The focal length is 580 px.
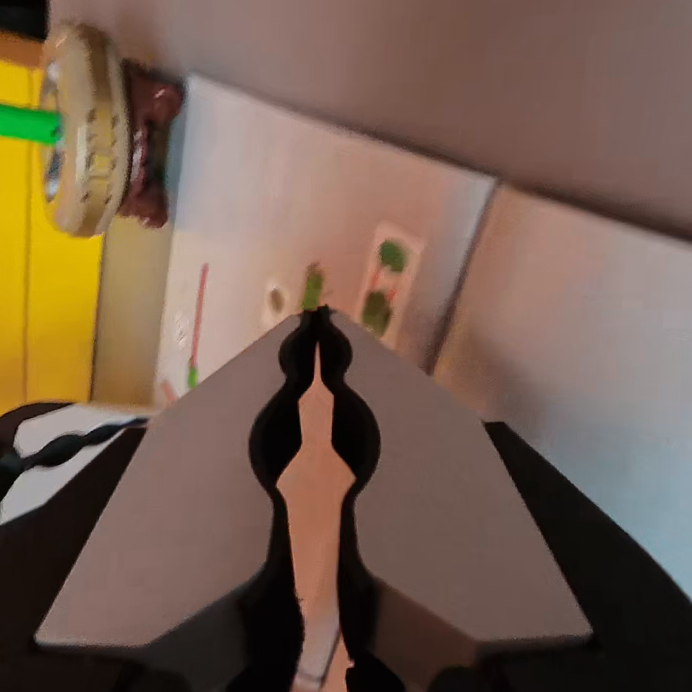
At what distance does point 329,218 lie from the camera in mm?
183

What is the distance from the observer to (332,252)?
0.596 feet

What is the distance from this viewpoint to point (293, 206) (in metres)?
0.199

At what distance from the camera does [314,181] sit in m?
0.188

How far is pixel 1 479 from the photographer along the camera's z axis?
0.310m

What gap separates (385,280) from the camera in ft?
0.534

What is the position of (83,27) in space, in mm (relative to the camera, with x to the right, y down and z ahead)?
(-120, -143, 260)

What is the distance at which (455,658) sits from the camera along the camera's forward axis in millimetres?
64

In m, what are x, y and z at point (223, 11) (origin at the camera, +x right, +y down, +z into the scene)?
(-0.052, -0.138, 0.243)

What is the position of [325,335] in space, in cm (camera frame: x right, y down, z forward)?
(-0.5, -0.2, 12.4)

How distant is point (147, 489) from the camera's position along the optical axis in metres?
0.082

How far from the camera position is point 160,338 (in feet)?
1.080
